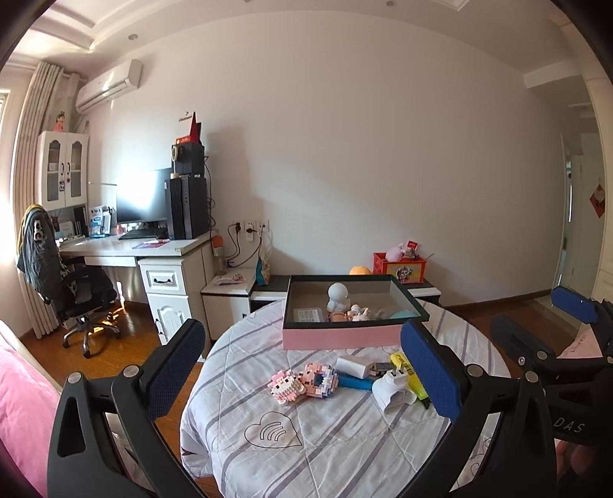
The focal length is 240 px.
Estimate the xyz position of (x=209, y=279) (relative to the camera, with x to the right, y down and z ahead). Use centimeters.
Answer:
(-58.6, 17.4, 143.0)

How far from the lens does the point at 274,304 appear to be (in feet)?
1.884

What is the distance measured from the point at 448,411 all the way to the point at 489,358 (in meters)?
0.418

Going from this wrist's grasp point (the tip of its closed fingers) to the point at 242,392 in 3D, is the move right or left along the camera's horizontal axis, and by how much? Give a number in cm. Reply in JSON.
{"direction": "left", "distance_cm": 8.5}

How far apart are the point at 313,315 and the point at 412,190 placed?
144.7 cm

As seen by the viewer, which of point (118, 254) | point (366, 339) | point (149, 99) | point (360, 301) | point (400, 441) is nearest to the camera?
point (400, 441)

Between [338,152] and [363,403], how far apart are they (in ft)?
4.955

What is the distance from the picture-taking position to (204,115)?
1.415m

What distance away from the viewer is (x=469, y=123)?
1388 millimetres

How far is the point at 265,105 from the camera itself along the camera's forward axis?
1409 mm

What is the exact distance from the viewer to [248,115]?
1.423 metres

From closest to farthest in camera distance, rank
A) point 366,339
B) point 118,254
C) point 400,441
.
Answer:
point 400,441, point 366,339, point 118,254

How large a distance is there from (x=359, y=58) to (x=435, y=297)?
180.8 centimetres

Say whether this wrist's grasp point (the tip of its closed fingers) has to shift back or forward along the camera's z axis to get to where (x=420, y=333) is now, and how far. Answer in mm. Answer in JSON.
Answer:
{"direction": "back", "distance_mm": 40}

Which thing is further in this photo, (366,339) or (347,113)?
(347,113)

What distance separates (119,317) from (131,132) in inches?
64.63

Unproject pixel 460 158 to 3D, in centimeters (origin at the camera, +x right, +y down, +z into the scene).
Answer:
(127.5, -75.3, 146.6)

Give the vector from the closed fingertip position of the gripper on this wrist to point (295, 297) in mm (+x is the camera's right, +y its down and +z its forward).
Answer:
(-14, 80, 461)

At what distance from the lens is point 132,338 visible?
1377 mm

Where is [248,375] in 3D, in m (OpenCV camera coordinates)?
(-0.084, 0.194, 0.330)

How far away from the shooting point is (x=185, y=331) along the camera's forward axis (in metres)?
0.091

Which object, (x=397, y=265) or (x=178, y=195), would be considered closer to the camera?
(x=178, y=195)

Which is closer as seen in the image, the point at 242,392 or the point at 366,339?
the point at 242,392

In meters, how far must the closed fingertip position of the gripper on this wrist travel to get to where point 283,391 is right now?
0.214

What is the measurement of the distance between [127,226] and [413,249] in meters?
2.267

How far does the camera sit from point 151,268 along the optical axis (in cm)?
109.0

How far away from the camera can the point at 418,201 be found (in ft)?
5.093
